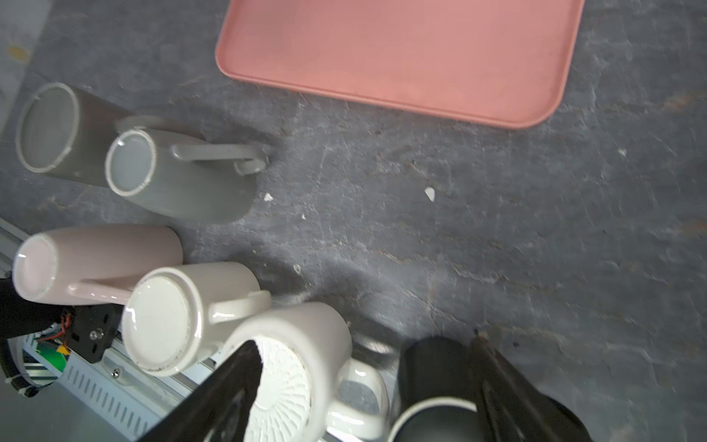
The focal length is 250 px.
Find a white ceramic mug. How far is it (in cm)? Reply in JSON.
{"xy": [187, 306], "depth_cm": 19.9}
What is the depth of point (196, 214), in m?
0.245
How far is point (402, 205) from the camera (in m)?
0.251
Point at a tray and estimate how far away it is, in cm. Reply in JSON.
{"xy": [472, 60], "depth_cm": 25.0}
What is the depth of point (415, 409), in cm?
14.2
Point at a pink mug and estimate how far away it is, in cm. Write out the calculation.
Location: (77, 266)
Edge pixels: (97, 226), (98, 303)
Apparent size = sqrt((98 - 97)**2 + (303 - 226)**2) = 77 px
Physical size ~ 7.1 cm
Depth = focal length * physical size / apparent size = 250 * 7.1 / 77 = 23.1 cm
